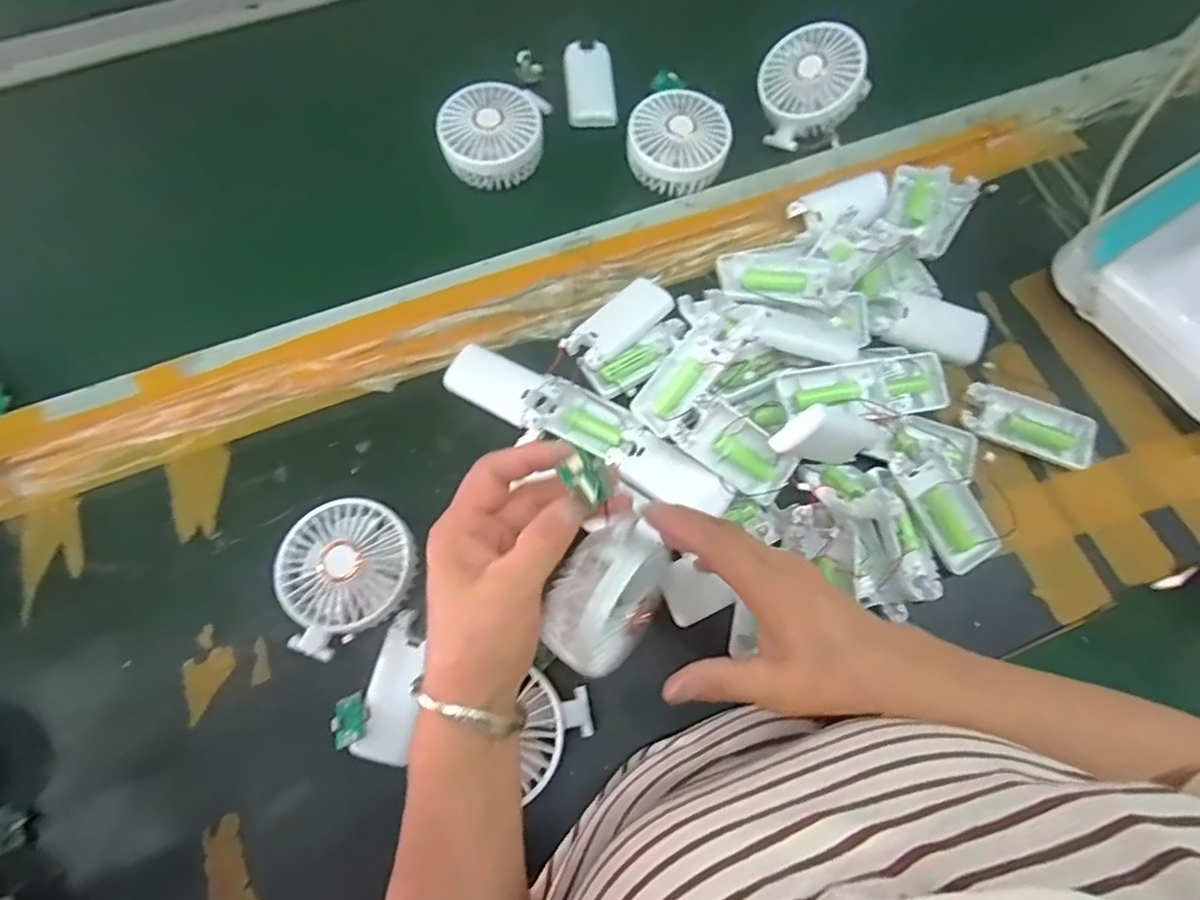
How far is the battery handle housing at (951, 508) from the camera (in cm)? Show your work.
Opposite edges: (907, 461), (974, 569)
True size ≈ 9.2 cm
Size in pixels = √((974 - 907)² + (569 - 461)²) = 127 px
Focal length ≈ 580 px
Distance = focal length · true size / size in pixels = 580 · 9.2 / 127 = 42.0 cm
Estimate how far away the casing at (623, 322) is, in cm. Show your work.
Opposite edges: (569, 355), (657, 283)
True size ≈ 9.5 cm
Size in pixels = √((657 - 569)² + (355 - 283)²) = 114 px
Distance = focal length · true size / size in pixels = 580 · 9.5 / 114 = 48.3 cm
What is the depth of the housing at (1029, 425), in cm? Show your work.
Opposite edges: (962, 409), (1094, 453)
True size ≈ 11.0 cm
Size in pixels = √((1094 - 962)² + (453 - 409)²) = 139 px
Distance = focal length · true size / size in pixels = 580 · 11.0 / 139 = 45.9 cm
